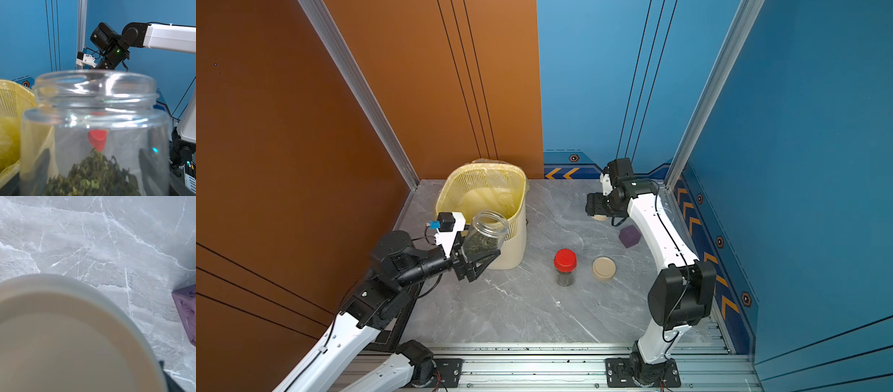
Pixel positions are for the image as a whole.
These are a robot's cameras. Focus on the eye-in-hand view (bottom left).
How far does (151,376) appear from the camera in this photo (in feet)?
0.279

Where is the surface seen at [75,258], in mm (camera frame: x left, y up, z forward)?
(29, 41, 295)

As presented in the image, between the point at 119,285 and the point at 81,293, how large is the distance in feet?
0.733

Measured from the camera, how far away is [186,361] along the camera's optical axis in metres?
0.310

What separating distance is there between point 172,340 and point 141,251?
97 millimetres

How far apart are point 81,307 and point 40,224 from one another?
237mm

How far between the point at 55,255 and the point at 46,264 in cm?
1.5

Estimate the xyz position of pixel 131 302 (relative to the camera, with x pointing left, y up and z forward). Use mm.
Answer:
(-36, -7, 302)

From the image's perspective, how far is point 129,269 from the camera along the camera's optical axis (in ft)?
0.977

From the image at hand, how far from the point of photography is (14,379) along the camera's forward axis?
0.254 feet

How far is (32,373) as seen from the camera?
78 millimetres

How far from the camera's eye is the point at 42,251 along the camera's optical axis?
0.962 feet

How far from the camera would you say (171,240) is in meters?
0.296

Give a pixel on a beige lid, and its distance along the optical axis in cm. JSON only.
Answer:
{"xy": [41, 372], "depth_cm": 7.9}

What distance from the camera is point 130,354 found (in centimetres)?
8.3
